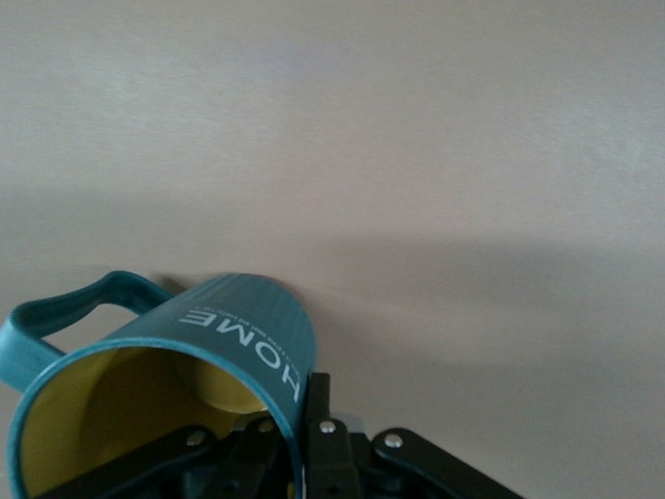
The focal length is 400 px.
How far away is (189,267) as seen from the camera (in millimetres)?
205

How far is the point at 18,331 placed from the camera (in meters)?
0.131

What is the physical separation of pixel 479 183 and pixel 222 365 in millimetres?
145

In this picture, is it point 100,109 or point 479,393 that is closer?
point 100,109

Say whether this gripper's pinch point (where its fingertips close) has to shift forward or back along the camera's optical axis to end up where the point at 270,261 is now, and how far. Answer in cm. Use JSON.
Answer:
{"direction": "forward", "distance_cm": 4.0}

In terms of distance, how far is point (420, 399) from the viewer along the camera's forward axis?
0.705 feet

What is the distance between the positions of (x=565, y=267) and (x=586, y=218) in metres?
0.026

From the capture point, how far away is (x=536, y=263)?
200mm

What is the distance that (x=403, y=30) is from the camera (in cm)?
18.2

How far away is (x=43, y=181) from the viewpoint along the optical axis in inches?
7.84

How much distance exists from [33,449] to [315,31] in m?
0.191

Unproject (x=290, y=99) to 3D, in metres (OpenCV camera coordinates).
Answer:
(-0.021, -0.071, 0.189)

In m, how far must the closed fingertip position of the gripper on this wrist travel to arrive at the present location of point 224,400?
0.064

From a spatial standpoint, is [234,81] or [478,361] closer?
[234,81]

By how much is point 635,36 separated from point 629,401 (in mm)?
181

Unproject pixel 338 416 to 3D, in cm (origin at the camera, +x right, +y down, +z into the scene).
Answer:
(0.2, 9.0, 21.8)

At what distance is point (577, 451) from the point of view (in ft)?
0.714

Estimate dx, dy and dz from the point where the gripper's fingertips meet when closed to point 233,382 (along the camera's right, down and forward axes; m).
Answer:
(-0.041, 0.007, 0.040)

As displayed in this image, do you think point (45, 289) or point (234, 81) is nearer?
point (234, 81)

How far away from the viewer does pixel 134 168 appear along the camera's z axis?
0.645 feet

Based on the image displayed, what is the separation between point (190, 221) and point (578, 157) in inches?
7.51

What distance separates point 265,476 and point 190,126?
0.159 m

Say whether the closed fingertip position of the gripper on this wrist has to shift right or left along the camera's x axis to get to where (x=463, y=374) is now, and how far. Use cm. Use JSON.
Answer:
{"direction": "right", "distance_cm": 7.9}

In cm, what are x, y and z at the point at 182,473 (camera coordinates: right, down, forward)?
(-3.9, 5.6, 10.1)

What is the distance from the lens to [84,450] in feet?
0.465
